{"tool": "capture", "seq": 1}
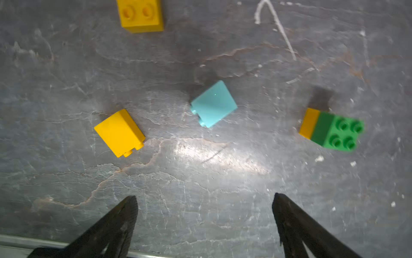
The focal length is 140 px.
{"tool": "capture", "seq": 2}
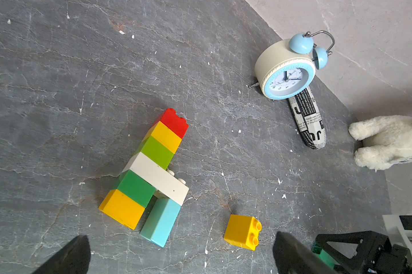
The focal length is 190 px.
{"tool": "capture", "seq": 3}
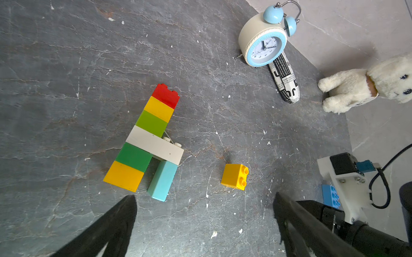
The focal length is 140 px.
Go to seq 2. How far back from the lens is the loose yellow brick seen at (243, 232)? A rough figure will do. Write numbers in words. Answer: two hundred twenty-eight millimetres
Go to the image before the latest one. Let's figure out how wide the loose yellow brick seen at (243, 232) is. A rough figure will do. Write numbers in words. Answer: thirty-nine millimetres
